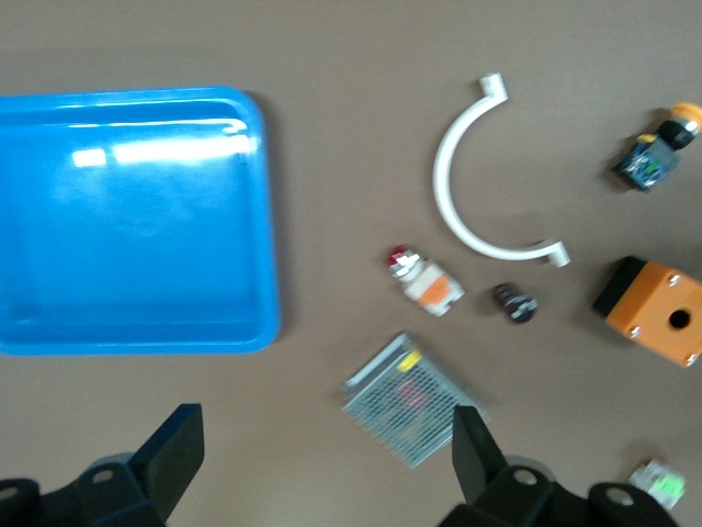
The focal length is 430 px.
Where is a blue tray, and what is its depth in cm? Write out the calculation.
Pixel: (137, 231)
Edges: (137, 92), (140, 353)
Size in the image = √((140 - 137)² + (353 - 92)²) = 261 px
Real size ≈ 26.4 cm
Distance from the camera = focal length × real size / size in the image = 430 × 26.4 / 261 = 43.5 cm
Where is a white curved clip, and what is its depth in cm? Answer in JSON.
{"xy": [494, 87], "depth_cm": 38.2}
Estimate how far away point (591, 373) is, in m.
0.476
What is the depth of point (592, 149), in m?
0.414
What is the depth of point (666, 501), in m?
0.498
